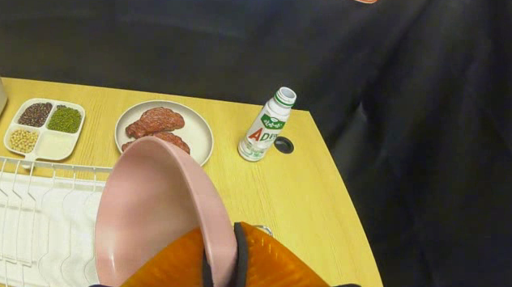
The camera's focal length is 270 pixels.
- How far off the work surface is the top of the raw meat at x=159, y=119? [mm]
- 28 millimetres
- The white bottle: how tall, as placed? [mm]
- 192 millimetres
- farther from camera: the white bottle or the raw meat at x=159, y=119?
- the raw meat
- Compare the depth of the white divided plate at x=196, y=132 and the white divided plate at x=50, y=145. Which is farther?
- the white divided plate at x=196, y=132
